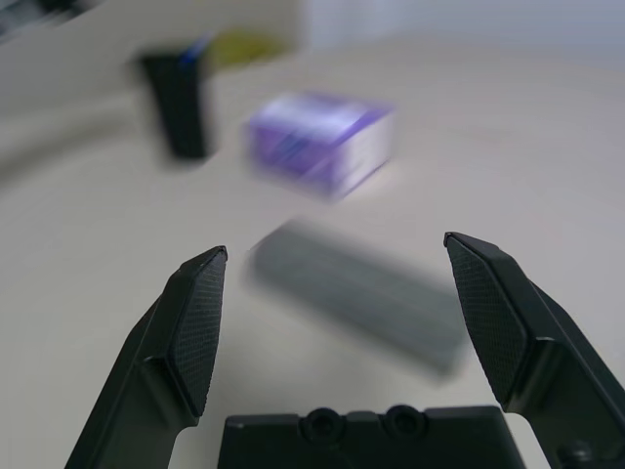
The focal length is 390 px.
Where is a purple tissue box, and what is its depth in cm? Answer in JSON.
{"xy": [324, 141], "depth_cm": 35.7}
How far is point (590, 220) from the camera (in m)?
0.344
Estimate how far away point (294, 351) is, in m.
0.242
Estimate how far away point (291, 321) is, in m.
0.261
